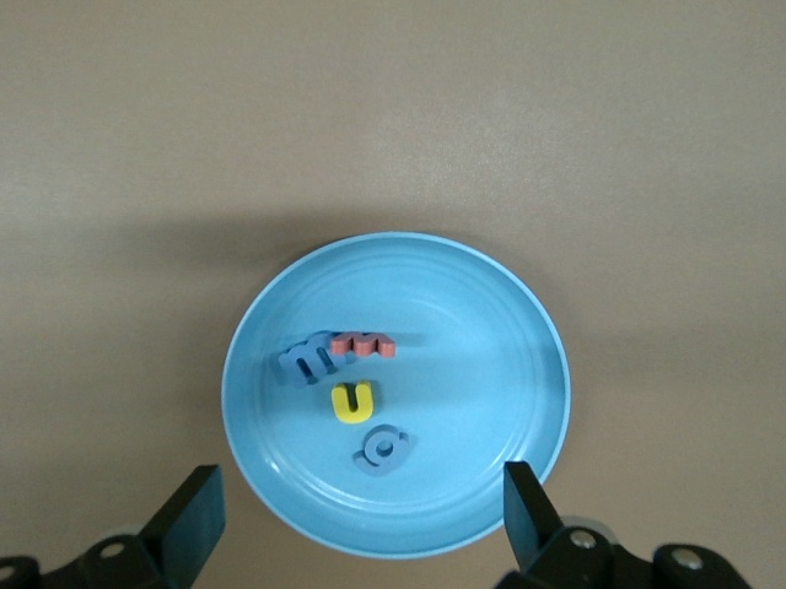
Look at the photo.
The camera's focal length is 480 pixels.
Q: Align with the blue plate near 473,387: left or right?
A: right
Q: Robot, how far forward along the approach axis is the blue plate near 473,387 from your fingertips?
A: 12.1 centimetres
